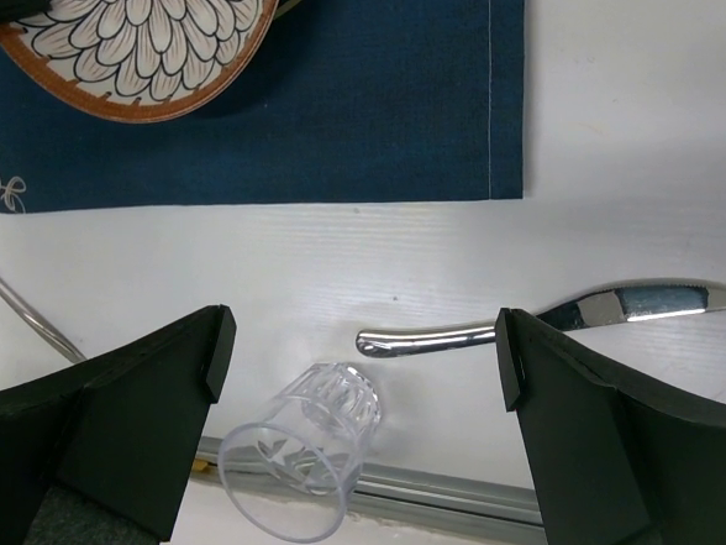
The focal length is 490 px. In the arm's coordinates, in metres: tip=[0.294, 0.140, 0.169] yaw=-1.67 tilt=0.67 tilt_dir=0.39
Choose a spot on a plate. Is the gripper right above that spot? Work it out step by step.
Plate: at (138, 42)
Spot straight below the gripper: (463, 218)
Gap right in the image ≈ -0.205 m
Gap up in the image ≈ 0.103 m
Image right, in the arm's axes = (cos(yaw), sin(yaw)) = (cos(-1.67), sin(-1.67)) = (-0.099, -0.995)
Image up, in the arm's axes = (-sin(yaw), cos(yaw)) = (0.995, -0.099)
Move = gap right * image right + gap up * image up = -0.205 * (-0.099, -0.995) + 0.103 * (0.995, -0.099) = (0.123, 0.194) m
Target = tip + move = (0.294, 0.140) + (0.123, 0.194) = (0.417, 0.334) m
Length of the move = sqrt(0.123^2 + 0.194^2) = 0.230 m
Lined up (within 0.02 m)? 0.230 >= 0.02, so no
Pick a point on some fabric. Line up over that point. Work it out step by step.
Fabric: at (379, 93)
Spot straight below the gripper: (463, 218)
Gap right in the image ≈ -0.050 m
Gap up in the image ≈ 0.070 m
Image right, in the arm's axes = (cos(yaw), sin(yaw)) = (cos(-1.67), sin(-1.67)) = (-0.099, -0.995)
Image up, in the arm's axes = (-sin(yaw), cos(yaw)) = (0.995, -0.099)
Move = gap right * image right + gap up * image up = -0.050 * (-0.099, -0.995) + 0.070 * (0.995, -0.099) = (0.075, 0.043) m
Target = tip + move = (0.294, 0.140) + (0.075, 0.043) = (0.369, 0.183) m
Length of the move = sqrt(0.075^2 + 0.043^2) = 0.086 m
Lined up already (within 0.02 m)? 0.086 >= 0.02, so no
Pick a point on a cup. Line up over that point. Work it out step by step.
Cup: at (338, 414)
Spot straight below the gripper: (463, 218)
Gap right in the image ≈ -0.070 m
Gap up in the image ≈ -0.132 m
Image right, in the arm's axes = (cos(yaw), sin(yaw)) = (cos(-1.67), sin(-1.67)) = (-0.099, -0.995)
Image up, in the arm's axes = (-sin(yaw), cos(yaw)) = (0.995, -0.099)
Move = gap right * image right + gap up * image up = -0.070 * (-0.099, -0.995) + (-0.132) * (0.995, -0.099) = (-0.124, 0.083) m
Target = tip + move = (0.294, 0.140) + (-0.124, 0.083) = (0.170, 0.223) m
Length of the move = sqrt((-0.124)^2 + 0.083^2) = 0.149 m
Lined up already (within 0.02 m)? 0.149 >= 0.02, so no
